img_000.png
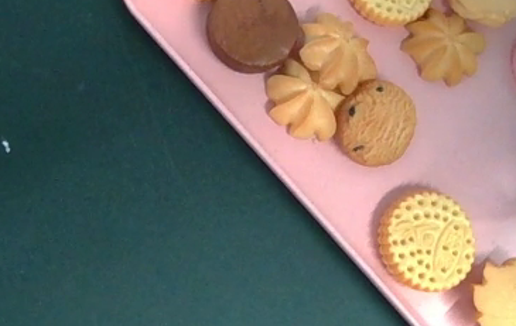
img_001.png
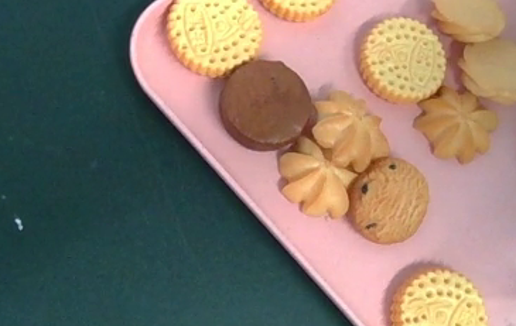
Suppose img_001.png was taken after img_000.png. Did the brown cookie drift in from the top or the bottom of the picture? the top
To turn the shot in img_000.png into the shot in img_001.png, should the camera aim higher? yes
